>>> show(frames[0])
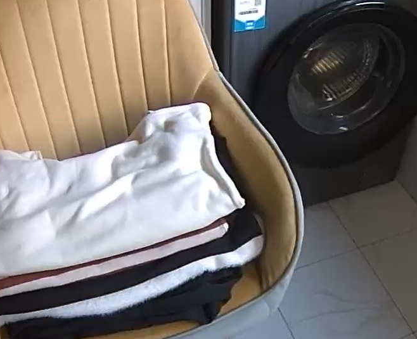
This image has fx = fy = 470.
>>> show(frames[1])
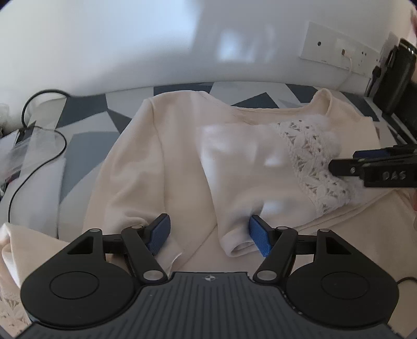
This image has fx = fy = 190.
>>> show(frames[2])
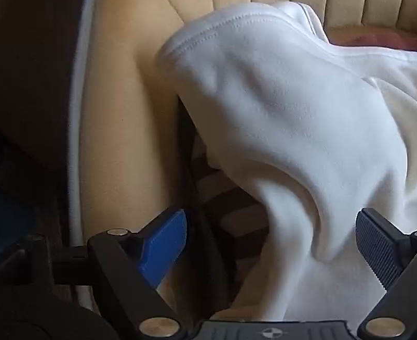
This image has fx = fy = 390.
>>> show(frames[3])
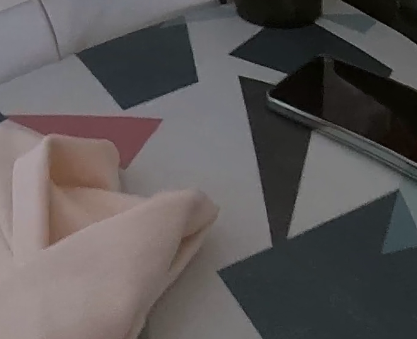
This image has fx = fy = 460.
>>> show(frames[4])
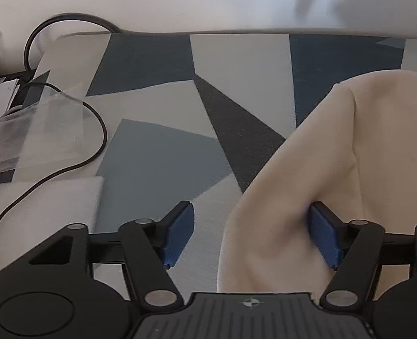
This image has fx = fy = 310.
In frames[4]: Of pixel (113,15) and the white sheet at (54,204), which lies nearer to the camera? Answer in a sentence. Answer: Of the white sheet at (54,204) and pixel (113,15), the one nearer the lens is the white sheet at (54,204).
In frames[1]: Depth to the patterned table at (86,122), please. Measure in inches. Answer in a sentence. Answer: The patterned table at (86,122) has a depth from the camera of 10.0 in.
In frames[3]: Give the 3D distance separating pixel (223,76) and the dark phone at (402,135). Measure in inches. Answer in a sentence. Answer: Taking depth into account, pixel (223,76) and the dark phone at (402,135) are 5.7 in apart.
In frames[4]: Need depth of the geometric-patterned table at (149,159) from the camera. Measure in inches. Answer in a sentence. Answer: Seen from the camera, the geometric-patterned table at (149,159) lies at a depth of 8.3 in.
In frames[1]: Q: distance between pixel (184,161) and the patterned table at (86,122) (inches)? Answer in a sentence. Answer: Pixel (184,161) and the patterned table at (86,122) sit about 7.5 in from each other.
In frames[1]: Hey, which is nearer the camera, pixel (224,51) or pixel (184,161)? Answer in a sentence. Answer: Of pixel (224,51) and pixel (184,161), the camera is closer to pixel (184,161).
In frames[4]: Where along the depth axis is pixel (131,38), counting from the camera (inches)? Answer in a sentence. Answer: From the lens, pixel (131,38) is about 11.1 in away.
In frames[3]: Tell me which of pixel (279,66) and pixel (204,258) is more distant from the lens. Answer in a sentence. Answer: Ranking pixel (279,66) and pixel (204,258) by depth, the farther comes out as pixel (279,66).
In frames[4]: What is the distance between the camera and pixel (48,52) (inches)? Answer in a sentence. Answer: Pixel (48,52) has a depth from the camera of 11.7 in.
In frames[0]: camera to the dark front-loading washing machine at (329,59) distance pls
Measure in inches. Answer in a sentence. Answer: The camera sees the dark front-loading washing machine at (329,59) at a depth of 44.5 in.
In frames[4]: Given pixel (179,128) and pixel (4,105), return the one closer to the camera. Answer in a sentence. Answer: Comparing pixel (179,128) with pixel (4,105), the nearer to the camera is pixel (179,128).
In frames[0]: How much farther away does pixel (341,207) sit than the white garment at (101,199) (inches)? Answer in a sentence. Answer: Seen from the camera, pixel (341,207) lies further off than the white garment at (101,199) by about 30.6 in.
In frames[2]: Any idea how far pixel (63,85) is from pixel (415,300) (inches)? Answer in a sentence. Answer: The distance from pixel (63,85) to pixel (415,300) is 23.0 in.
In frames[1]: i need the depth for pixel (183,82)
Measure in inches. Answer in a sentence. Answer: The estimated depth of pixel (183,82) from the camera is 12.9 in.
